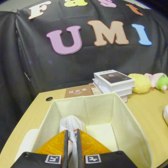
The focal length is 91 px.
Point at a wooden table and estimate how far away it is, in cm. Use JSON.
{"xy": [149, 109], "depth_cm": 35.2}
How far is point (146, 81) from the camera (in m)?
0.442
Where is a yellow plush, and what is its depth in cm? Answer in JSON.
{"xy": [139, 83], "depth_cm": 45.3}
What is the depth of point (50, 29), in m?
0.638
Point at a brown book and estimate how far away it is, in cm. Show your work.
Location: (78, 91)
Opposite edges: (65, 92), (91, 89)
Apparent size = sqrt((91 - 65)^2 + (92 - 89)^2) = 26 px
Actual size: about 17.7 cm
Depth = focal length * actual size / apparent size = 91 * 17.7 / 26 = 62.0 cm
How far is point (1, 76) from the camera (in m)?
0.611
